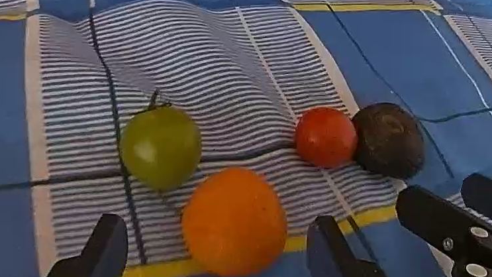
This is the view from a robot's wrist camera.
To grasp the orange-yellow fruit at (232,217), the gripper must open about 4 centimetres.
